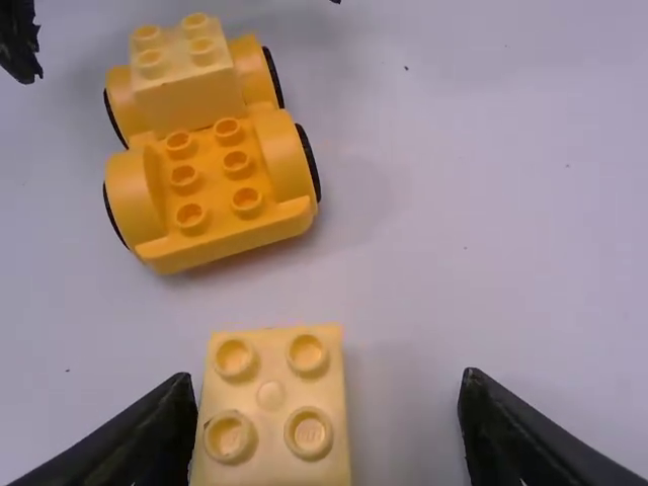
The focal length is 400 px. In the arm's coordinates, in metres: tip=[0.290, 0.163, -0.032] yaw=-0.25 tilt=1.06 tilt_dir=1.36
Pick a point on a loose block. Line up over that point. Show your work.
Loose block: pixel (270, 395)
Spot straight below the gripper: (328, 393)
Gap right in the picture ≈ -0.010 m
Gap up in the picture ≈ -0.004 m
Picture right, in the arm's axes = (cos(yaw), sin(yaw)) = (cos(-0.25), sin(-0.25)) = (0.969, -0.247)
Picture up, in the arm's axes = (-sin(yaw), cos(yaw)) = (0.247, 0.969)
Move = gap right × picture right + gap up × picture up = -0.010 × (0.969, -0.247) + (-0.004) × (0.247, 0.969) = (-0.011, -0.001) m
Goal = tip + move = (0.290, 0.163) + (-0.011, -0.001) = (0.279, 0.162) m
Length of the move = √((-0.011)² + (-0.001)²) = 0.011 m
Already lined up (within 0.02 m)? 0.011 < 0.02, so yes
